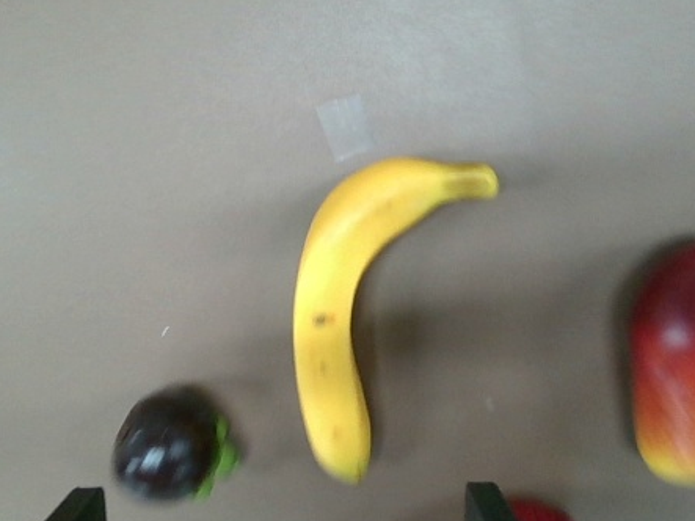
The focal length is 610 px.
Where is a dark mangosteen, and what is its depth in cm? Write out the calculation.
Location: (171, 443)
Opposite edges: (127, 490), (217, 407)
Span in pixels = √((217 - 127)² + (490 - 407)²) = 122 px
Physical span ≈ 6.7 cm
Distance = focal length × physical span / span in pixels = 610 × 6.7 / 122 = 33.5 cm
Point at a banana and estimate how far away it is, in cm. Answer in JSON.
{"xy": [339, 311], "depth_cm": 30.8}
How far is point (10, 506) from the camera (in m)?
0.43
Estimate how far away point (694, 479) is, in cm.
29.3
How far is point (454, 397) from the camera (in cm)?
34.8
